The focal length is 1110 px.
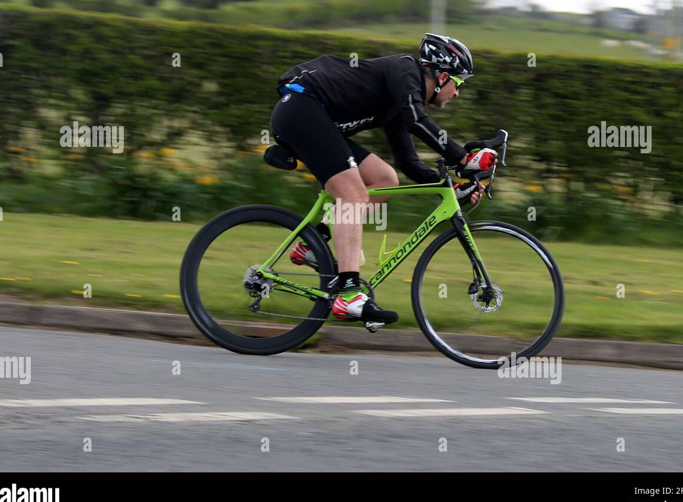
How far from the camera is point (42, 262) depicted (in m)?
9.64

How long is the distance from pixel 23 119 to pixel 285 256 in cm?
736

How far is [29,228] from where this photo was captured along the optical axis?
38.0 ft

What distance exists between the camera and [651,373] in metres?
7.52

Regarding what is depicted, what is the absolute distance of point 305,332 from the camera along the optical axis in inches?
276

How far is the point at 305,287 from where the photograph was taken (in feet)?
22.8

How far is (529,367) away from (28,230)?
6.31 metres

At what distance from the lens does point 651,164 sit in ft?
45.0

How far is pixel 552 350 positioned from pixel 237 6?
1304 inches

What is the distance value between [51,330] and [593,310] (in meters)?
4.24

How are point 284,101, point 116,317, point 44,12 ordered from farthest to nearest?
1. point 44,12
2. point 116,317
3. point 284,101

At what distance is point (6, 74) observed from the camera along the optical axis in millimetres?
13173

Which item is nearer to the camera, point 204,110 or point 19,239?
point 19,239

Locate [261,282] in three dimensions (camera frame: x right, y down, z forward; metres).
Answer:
(-0.50, 0.20, 7.02)

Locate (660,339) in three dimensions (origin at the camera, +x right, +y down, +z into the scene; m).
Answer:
(2.38, 0.66, 8.29)

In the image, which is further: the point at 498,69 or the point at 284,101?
the point at 498,69

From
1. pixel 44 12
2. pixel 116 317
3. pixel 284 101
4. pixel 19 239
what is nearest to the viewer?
pixel 284 101

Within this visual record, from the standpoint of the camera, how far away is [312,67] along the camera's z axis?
6685 mm

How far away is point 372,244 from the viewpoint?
7.60 metres

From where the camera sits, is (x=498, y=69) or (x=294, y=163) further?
(x=498, y=69)

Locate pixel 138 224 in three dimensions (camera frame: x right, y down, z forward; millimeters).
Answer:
(-2270, -302, 12510)

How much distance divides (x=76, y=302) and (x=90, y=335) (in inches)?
31.4

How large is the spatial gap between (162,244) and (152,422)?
6.14 metres
